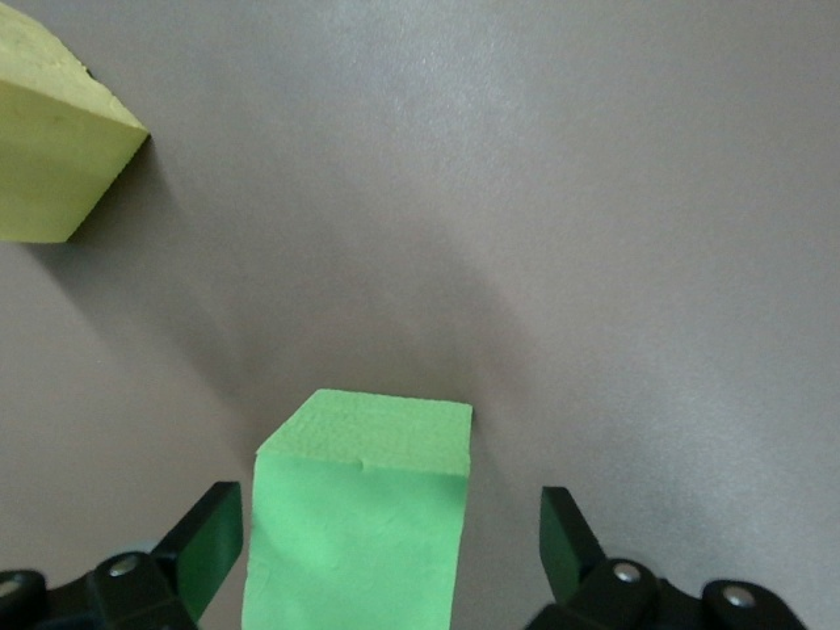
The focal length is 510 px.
How far left or right of the fingertips is the yellow foam cube at x=51, y=158?
a. 111 mm left
b. 111 mm right
a. 111 mm left
I need to line up with the small green foam cube at x=362, y=519. How far sideways in millimeters? A rough figure will do.
6 mm left
Depth of the small green foam cube at x=362, y=519 from the viewer?
a. 138 mm
b. 511 mm
c. 984 mm
d. 266 mm
a. 138 mm
The yellow foam cube at x=51, y=158: how far in front of the fingers, along the direction the hand points in millimeters? A rough figure will do.
11 mm
In the picture from the camera on the wrist, what's the up/down difference between the yellow foam cube at x=51, y=158 and the gripper's direction line?
a. 115 mm down
b. 115 mm up
b. 115 mm up
